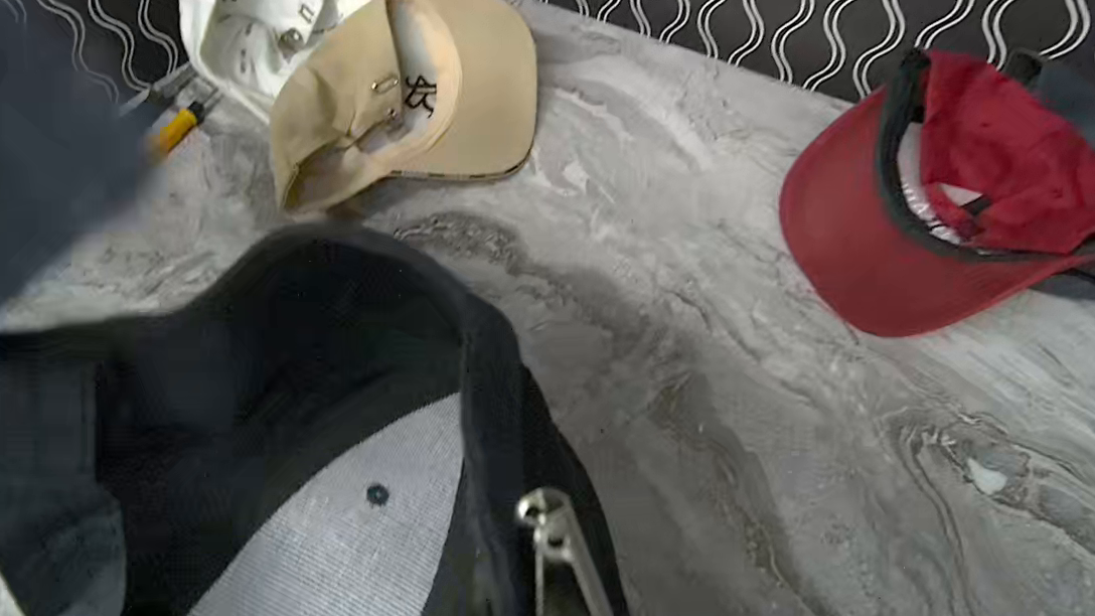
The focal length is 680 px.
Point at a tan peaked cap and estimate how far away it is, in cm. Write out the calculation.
Location: (336, 104)
Edges: (273, 104), (534, 59)
Apparent span = sqrt((534 - 273)^2 + (104 - 59)^2) = 265 px
Physical span: about 24.1 cm
Depth = focal length * physical span / apparent span = 680 * 24.1 / 265 = 61.8 cm
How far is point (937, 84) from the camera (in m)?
0.50
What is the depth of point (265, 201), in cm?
61.1
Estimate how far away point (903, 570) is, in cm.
38.7
